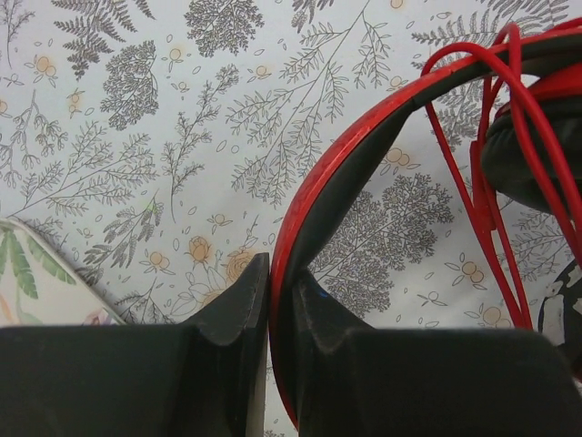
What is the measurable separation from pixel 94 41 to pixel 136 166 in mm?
111

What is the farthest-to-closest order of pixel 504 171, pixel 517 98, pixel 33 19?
1. pixel 33 19
2. pixel 504 171
3. pixel 517 98

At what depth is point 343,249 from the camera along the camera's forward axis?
0.265 meters

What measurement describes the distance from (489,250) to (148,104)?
0.862ft

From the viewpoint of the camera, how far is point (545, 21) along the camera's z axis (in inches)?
9.29

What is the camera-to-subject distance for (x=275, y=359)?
0.115 metres

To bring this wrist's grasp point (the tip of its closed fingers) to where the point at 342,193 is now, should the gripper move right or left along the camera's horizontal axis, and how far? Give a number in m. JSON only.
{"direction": "right", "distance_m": 0.020}

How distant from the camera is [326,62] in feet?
0.857

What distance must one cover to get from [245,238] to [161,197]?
0.253ft

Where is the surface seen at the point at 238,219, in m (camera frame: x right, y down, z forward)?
(-0.035, -0.001, 0.278)

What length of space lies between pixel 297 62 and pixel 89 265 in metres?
0.238

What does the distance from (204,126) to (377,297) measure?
0.186 metres

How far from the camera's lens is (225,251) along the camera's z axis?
28.1 cm

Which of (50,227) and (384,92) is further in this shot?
(50,227)

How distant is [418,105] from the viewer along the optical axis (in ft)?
0.374

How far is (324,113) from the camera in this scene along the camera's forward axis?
26.3 cm

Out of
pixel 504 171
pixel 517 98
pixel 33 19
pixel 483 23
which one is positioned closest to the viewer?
pixel 517 98

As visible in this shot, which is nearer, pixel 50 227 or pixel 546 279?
pixel 546 279

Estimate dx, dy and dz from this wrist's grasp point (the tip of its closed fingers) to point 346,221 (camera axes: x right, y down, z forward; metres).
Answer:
(0.048, -0.018, 0.114)

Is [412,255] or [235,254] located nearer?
[412,255]

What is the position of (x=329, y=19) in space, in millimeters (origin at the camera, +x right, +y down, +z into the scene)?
(34, -148, 260)

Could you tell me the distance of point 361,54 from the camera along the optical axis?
10.11 inches

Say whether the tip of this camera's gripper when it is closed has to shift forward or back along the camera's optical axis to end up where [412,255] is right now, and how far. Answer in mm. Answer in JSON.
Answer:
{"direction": "forward", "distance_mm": 107}

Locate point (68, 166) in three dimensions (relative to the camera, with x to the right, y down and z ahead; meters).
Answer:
(-0.184, -0.047, 0.302)

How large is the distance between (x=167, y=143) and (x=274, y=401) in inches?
8.71

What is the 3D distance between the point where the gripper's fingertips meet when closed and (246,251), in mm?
131

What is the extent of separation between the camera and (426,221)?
25.4 cm
